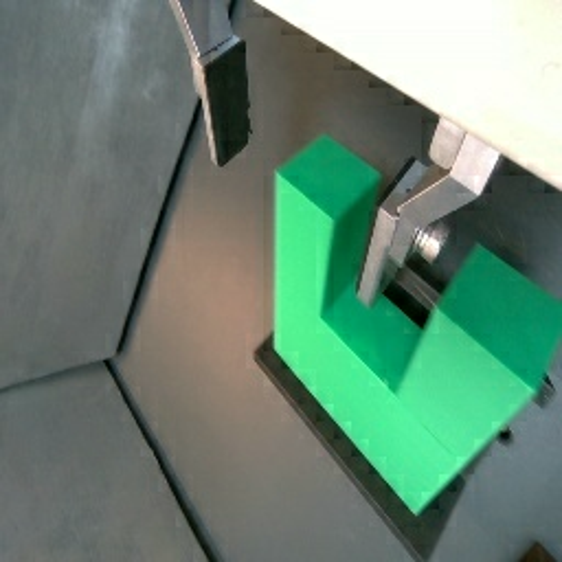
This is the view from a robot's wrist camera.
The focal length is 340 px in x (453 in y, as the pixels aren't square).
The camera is 209mm above the tabletop.
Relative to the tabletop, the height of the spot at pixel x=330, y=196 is 89mm.
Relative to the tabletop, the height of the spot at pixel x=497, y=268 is 73mm.
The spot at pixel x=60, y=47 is 80mm above the tabletop.
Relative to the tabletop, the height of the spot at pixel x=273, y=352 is 31mm.
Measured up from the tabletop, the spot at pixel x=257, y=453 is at 0mm.
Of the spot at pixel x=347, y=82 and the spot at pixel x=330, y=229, the spot at pixel x=347, y=82 is lower.
